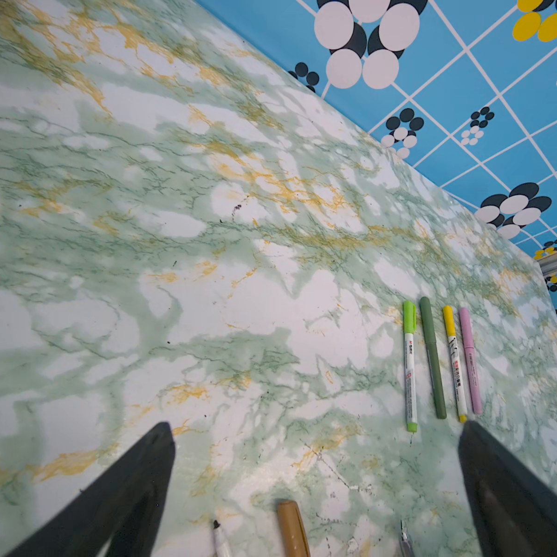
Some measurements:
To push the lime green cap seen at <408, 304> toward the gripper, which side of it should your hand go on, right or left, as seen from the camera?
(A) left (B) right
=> (B)
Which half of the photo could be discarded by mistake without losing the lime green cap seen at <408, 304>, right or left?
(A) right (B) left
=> (B)
